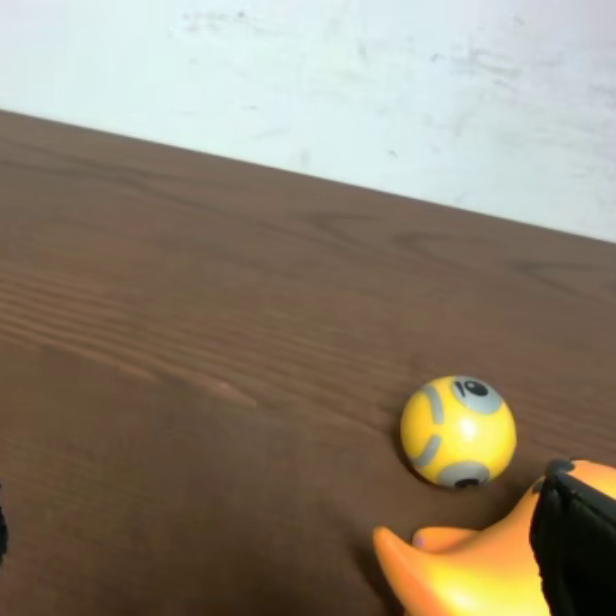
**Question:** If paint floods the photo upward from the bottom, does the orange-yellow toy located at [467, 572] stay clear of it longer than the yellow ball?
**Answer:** no

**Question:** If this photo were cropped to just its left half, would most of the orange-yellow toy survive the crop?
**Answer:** no

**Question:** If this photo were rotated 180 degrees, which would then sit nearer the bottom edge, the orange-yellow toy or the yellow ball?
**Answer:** the yellow ball

